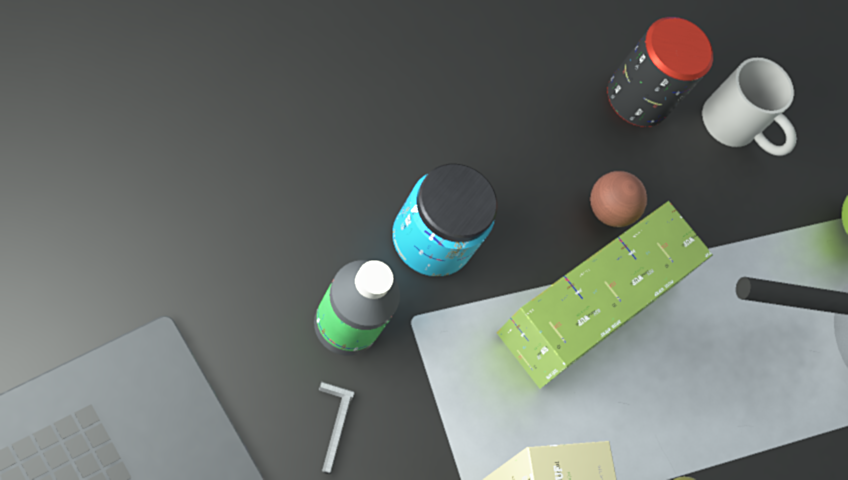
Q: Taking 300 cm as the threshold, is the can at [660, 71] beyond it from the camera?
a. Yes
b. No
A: b
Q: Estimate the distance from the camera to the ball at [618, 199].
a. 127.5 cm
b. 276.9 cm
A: a
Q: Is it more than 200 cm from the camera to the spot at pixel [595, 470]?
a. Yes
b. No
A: b
